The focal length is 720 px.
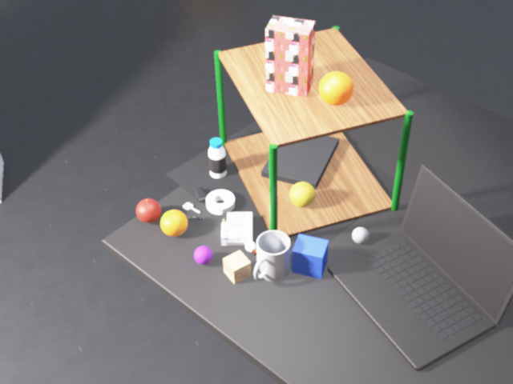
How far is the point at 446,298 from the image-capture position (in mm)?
1556

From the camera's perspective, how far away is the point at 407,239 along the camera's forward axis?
5.541ft

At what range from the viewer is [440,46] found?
3.56 m

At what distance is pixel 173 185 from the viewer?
285.0cm

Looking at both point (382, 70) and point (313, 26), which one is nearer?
point (313, 26)

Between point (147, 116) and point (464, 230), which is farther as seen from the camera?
point (147, 116)

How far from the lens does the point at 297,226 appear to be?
1.73 m

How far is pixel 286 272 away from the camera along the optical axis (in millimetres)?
1617

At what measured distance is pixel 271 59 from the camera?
1.59 metres

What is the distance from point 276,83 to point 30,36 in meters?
2.48

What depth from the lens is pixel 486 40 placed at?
11.784 feet

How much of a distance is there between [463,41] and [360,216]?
2156 millimetres

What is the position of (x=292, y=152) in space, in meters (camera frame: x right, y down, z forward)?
(0.097, -0.105, 1.904)

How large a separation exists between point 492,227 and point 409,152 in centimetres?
52.4

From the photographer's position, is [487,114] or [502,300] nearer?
[502,300]

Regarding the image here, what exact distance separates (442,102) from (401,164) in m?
0.52

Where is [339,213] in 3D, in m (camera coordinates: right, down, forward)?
(0.204, 0.052, 1.761)
